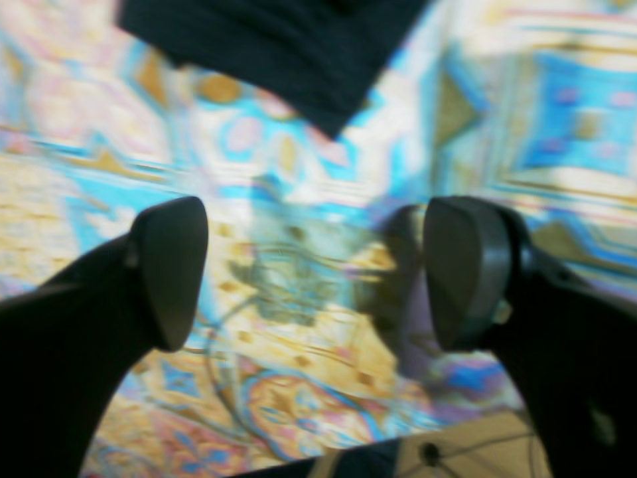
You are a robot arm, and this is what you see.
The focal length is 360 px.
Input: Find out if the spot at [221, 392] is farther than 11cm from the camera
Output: Yes
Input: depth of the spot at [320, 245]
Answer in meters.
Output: The camera is 0.142m from the spot at [320, 245].
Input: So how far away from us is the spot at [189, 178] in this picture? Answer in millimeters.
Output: Depth: 150mm.
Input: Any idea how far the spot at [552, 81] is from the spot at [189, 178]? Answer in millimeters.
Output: Estimated: 129mm.
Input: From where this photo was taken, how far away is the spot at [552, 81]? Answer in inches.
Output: I'd say 3.5in.
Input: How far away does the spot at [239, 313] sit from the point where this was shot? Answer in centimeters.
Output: 18.1cm, roughly.
